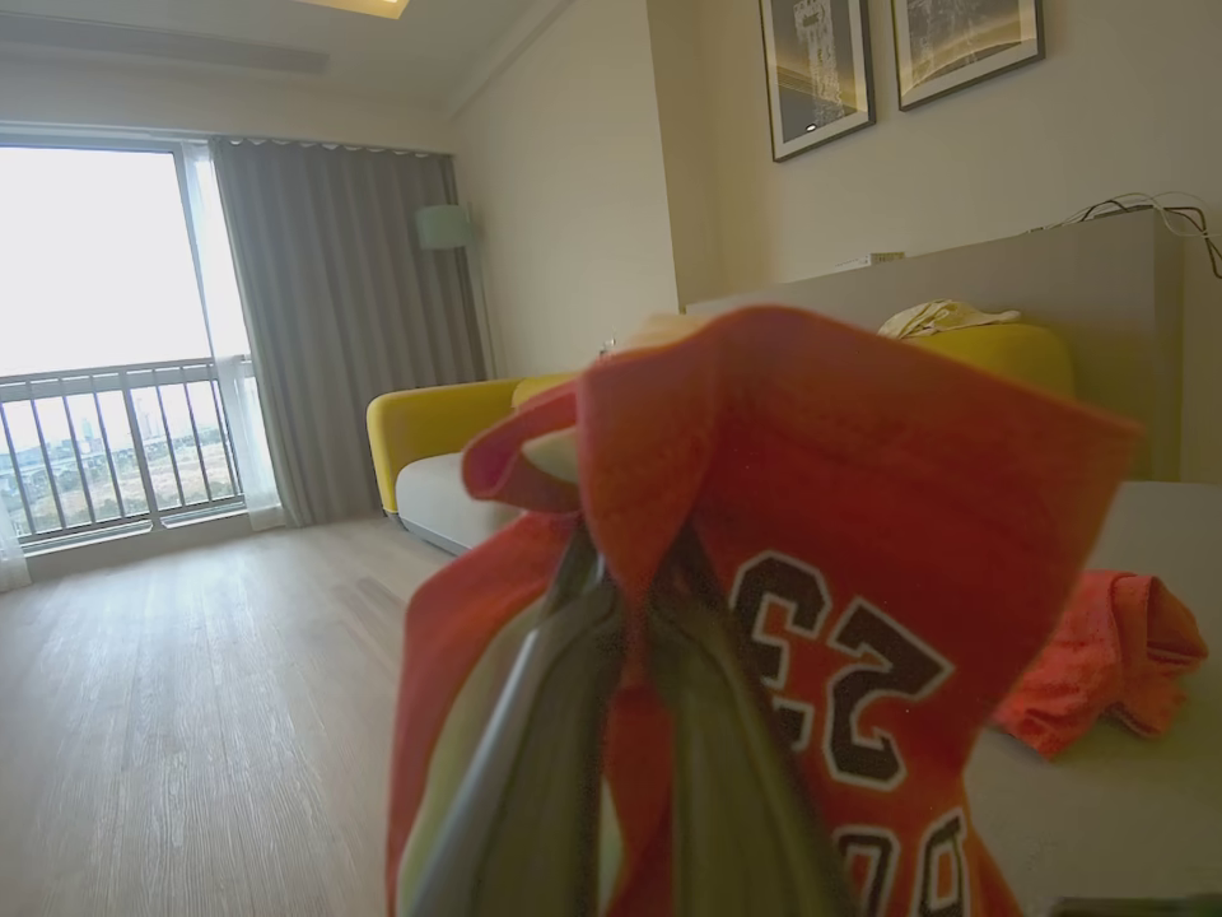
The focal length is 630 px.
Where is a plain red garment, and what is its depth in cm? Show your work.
Location: (1123, 647)
Endpoints: (1064, 749), (1165, 587)
Size in the image = √((1165 - 1064)² + (749 - 587)²) = 191 px
True size ≈ 13.8 cm
Depth = focal length · true size / size in the image = 630 · 13.8 / 191 = 45.5 cm
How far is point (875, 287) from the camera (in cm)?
165.3
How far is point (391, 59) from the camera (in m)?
2.819
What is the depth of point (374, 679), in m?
1.435
